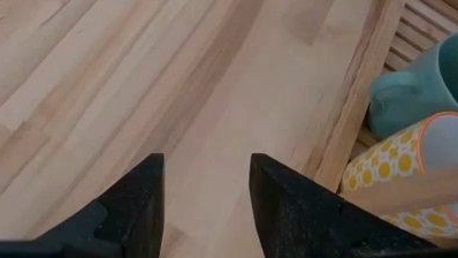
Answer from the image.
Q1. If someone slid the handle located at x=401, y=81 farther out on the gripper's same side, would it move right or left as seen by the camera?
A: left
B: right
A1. B

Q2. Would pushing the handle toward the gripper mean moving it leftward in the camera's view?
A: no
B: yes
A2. B

